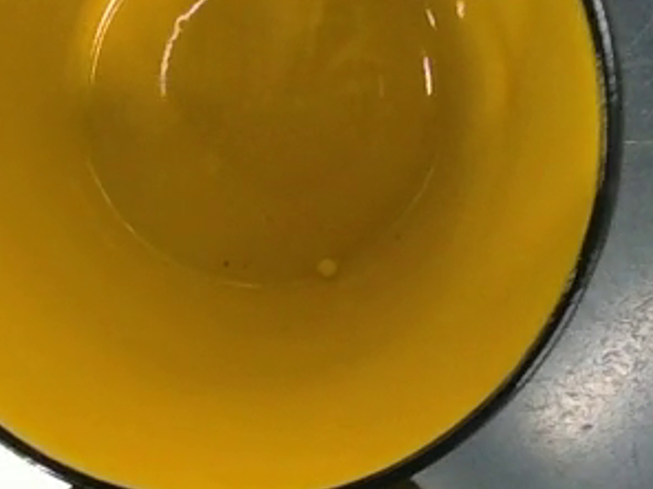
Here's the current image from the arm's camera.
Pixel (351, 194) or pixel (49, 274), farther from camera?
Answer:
pixel (351, 194)
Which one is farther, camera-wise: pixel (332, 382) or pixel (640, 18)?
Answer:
pixel (640, 18)
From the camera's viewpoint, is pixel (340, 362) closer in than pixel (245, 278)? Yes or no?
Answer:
yes
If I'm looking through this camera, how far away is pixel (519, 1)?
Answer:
around 11.0 centimeters
